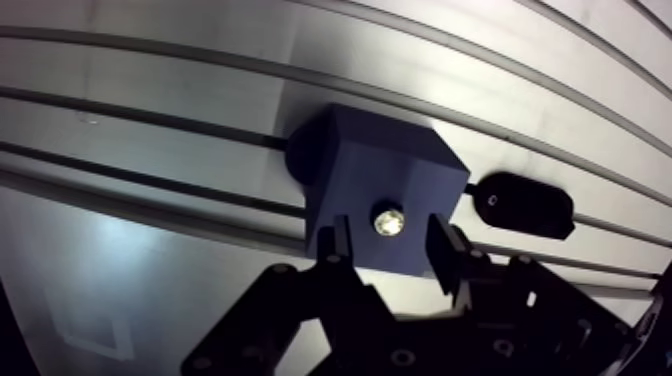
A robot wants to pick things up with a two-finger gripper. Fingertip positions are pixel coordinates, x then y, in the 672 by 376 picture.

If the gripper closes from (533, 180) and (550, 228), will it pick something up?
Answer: No

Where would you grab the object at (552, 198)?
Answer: [[515, 240], [544, 166]]

